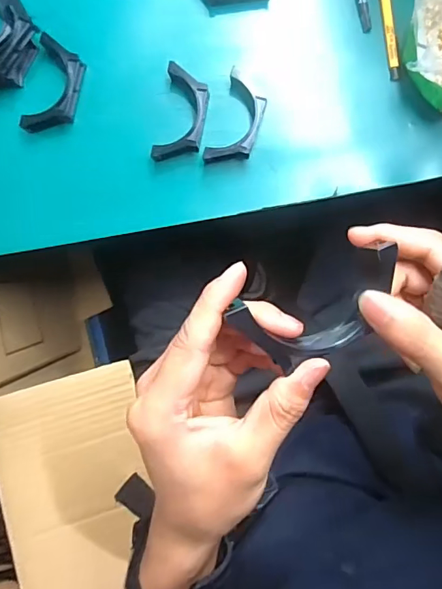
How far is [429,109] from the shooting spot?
0.41 m

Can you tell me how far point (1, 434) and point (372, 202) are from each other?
770mm

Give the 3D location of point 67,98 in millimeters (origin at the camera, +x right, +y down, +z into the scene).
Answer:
(-144, -188, 437)

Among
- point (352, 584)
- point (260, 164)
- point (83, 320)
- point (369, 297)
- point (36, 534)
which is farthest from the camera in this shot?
point (83, 320)

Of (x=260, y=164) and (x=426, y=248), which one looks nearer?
(x=426, y=248)

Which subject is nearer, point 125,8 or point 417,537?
point 417,537

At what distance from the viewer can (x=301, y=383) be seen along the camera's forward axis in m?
0.22

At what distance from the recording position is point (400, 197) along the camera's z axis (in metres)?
0.93

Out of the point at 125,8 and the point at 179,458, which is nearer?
the point at 179,458

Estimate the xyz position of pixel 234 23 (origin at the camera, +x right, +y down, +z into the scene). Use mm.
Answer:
(13, -274, 436)

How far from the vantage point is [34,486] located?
1.762ft

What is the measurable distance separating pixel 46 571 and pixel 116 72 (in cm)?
51.1

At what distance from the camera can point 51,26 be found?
438mm

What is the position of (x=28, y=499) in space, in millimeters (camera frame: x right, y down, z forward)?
(-194, 205, 538)

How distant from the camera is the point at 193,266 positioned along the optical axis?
993 mm

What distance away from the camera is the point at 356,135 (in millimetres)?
432

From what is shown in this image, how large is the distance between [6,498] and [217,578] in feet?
1.06

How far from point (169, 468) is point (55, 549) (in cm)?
38.7

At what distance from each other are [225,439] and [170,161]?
11.38 inches

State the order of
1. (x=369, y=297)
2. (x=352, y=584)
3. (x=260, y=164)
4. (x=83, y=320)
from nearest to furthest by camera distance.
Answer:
(x=369, y=297) < (x=352, y=584) < (x=260, y=164) < (x=83, y=320)

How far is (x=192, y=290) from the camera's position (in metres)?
1.01

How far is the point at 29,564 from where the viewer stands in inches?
21.36
